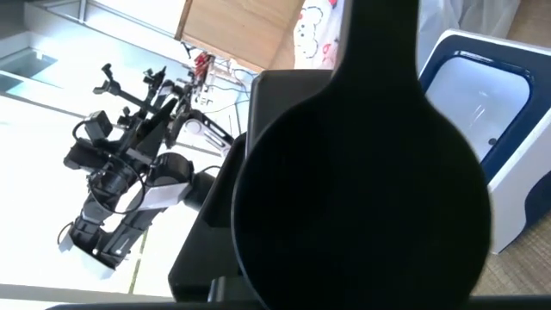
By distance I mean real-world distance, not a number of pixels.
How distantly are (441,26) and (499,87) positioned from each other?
0.271 ft

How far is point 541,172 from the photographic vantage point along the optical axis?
0.452ft

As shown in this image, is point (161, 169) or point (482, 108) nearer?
point (482, 108)

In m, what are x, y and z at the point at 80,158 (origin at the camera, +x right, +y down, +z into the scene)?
(-0.338, 0.009, 0.493)

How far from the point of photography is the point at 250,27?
0.735 m

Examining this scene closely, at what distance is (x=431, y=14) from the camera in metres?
0.209

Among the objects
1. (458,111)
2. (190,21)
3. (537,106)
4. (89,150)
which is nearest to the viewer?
(537,106)

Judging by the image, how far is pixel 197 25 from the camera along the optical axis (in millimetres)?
711

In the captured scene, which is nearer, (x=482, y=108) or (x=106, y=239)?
(x=482, y=108)

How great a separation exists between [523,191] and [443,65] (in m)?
0.088

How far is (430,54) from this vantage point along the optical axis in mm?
211

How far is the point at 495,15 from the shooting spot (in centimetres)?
20.9

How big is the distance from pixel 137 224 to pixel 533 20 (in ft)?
2.144

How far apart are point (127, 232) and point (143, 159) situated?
20.3 centimetres

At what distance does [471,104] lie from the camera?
0.163 metres

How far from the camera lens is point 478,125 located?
0.518 feet

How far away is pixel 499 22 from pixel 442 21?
0.149 feet

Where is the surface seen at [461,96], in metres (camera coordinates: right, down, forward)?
(0.115, -0.035, 0.169)

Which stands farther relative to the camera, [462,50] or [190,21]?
[190,21]

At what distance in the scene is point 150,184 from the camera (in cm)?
52.9

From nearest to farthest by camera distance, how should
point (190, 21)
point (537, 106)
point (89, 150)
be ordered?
point (537, 106) < point (89, 150) < point (190, 21)

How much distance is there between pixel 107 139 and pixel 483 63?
539 mm

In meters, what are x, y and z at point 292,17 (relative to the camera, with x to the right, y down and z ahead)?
(0.051, -0.356, 0.738)
